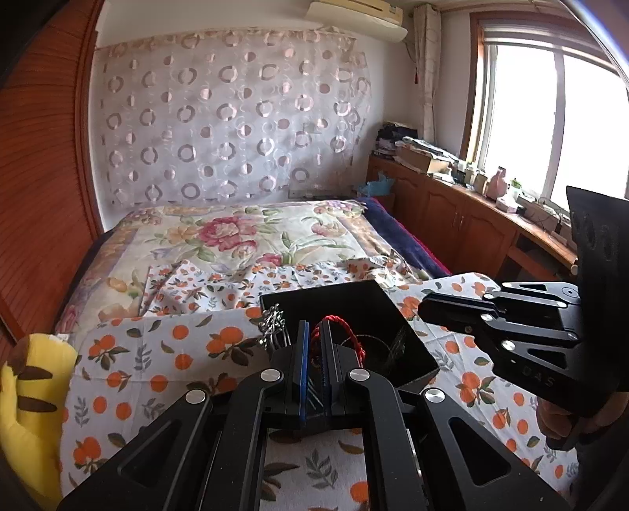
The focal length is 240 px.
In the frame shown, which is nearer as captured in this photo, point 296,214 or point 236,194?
point 296,214

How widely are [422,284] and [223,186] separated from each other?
6.123 feet

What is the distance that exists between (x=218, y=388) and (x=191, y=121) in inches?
76.05

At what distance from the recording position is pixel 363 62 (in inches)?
59.36

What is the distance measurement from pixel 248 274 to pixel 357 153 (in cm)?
175.9

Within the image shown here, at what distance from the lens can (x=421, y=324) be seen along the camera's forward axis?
0.289 meters

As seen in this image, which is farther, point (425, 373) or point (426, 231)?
point (426, 231)

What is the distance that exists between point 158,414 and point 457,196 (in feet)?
5.410

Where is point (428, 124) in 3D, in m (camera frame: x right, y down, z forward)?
(0.989, -1.237, 1.659)

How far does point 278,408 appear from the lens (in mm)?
67

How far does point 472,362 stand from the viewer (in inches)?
9.29

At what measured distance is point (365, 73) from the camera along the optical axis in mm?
1578

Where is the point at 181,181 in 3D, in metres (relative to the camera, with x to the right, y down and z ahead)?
(-1.077, -0.696, 1.661)

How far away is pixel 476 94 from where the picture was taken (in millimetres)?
1201

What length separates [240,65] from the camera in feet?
4.226

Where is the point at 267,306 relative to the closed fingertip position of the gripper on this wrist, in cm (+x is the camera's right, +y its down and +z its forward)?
(-4.4, 0.3, 9.7)

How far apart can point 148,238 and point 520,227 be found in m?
1.795

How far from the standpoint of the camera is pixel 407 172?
5.471ft

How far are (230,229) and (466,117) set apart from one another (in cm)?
192.7

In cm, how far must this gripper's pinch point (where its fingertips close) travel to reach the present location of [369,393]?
6.4

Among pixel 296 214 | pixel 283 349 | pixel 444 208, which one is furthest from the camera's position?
pixel 444 208

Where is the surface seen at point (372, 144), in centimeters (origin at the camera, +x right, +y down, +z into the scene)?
(55.2, -115.2, 201.7)

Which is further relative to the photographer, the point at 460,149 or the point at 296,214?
the point at 460,149

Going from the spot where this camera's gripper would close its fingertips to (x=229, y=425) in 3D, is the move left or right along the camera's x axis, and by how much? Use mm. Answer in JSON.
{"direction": "left", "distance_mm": 23}

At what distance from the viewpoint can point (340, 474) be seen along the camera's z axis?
0.142 meters

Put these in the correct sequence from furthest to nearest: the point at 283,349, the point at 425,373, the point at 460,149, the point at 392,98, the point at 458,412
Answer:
the point at 392,98, the point at 460,149, the point at 425,373, the point at 283,349, the point at 458,412

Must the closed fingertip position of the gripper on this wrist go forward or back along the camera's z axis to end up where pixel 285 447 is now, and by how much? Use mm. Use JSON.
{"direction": "forward", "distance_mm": 29}
